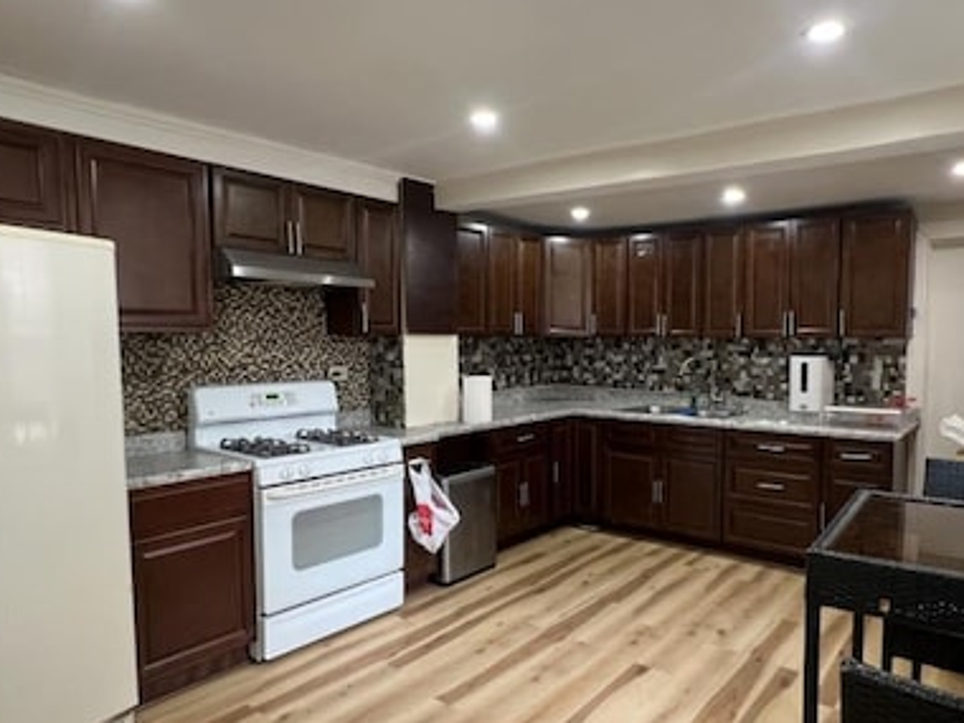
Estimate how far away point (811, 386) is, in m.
4.340
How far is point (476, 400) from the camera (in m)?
4.090
